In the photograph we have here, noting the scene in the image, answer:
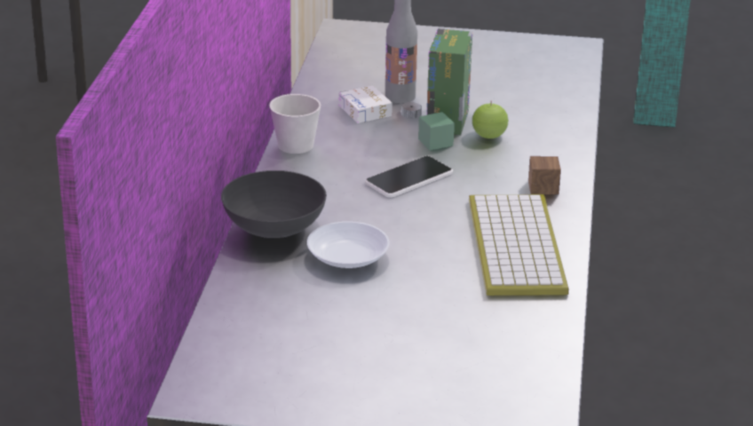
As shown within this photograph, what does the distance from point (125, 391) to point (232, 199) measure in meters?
0.44

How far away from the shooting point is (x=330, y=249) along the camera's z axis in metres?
2.67

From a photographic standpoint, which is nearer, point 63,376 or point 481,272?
point 481,272

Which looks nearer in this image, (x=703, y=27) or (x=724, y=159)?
(x=724, y=159)

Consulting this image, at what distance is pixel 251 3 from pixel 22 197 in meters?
1.34

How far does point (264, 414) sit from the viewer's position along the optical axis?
2293 mm

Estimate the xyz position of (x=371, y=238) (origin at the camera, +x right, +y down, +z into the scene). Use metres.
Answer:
(-0.008, 0.041, 2.687)

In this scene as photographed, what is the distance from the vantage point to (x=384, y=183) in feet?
9.38

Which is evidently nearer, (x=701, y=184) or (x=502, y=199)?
(x=502, y=199)

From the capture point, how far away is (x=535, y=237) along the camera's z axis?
2.69m

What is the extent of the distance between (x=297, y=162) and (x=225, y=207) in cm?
28.8

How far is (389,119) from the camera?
309.4 centimetres

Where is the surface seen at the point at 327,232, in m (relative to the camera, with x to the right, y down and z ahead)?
(-0.081, 0.033, 2.692)

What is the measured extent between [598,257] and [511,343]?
5.189ft

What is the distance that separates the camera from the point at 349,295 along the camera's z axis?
2562mm

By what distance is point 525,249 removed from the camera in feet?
8.71

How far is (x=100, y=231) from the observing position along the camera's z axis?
2.24 m
